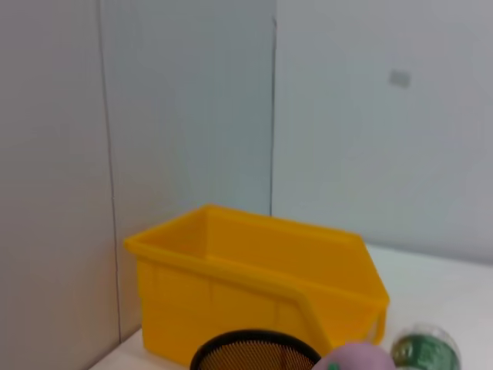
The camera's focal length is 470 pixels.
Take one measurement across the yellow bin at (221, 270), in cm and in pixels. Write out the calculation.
Actual span ≈ 22.9 cm
Edge pixels: (140, 289), (376, 272)
Span in pixels = √((376 − 140)² + (289 − 272)²) = 237 px
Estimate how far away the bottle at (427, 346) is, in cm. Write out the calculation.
Actual span ≈ 5.5 cm
Edge pixels: (392, 346), (457, 346)
Span in pixels = 457 − 392 = 65 px
Distance = focal length × actual span / span in pixels = 470 × 5.5 / 65 = 39.8 cm
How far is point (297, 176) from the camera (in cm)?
80.3
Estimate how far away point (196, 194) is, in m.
0.594
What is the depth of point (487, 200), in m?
0.702
